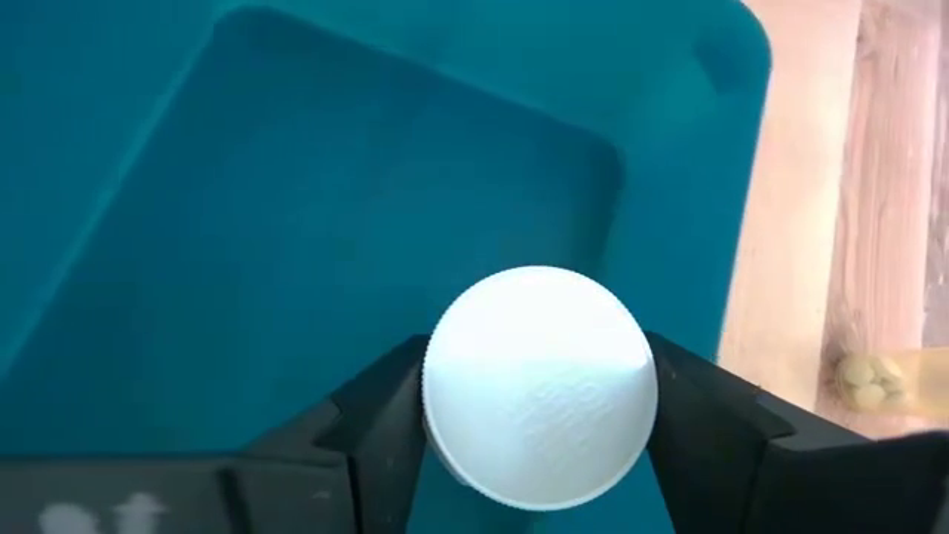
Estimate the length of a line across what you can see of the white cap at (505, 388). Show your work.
Actual size ≈ 4.3 cm
Edges: (423, 388), (657, 388)
Size in the image = 657 - 423 = 234 px
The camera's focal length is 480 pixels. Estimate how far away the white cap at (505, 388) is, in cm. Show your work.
Distance = focal length · actual size / size in the image = 480 · 4.3 / 234 = 8.8 cm
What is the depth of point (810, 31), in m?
0.226
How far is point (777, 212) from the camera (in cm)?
20.0
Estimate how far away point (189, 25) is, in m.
0.173
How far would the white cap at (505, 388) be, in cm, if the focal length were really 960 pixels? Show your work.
Distance = focal length · actual size / size in the image = 960 · 4.3 / 234 = 17.6 cm
